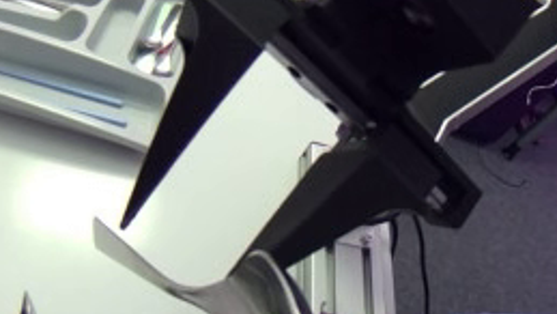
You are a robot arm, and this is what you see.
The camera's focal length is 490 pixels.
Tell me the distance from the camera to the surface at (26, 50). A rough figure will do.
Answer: Roughly 0.48 m
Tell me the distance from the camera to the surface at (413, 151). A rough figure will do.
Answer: Roughly 0.18 m
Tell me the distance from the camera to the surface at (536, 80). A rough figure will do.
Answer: Roughly 1.57 m
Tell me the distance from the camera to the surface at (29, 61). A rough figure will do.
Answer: Roughly 0.49 m
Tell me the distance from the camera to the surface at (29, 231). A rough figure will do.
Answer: Roughly 0.40 m
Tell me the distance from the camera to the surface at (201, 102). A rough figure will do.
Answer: Roughly 0.16 m
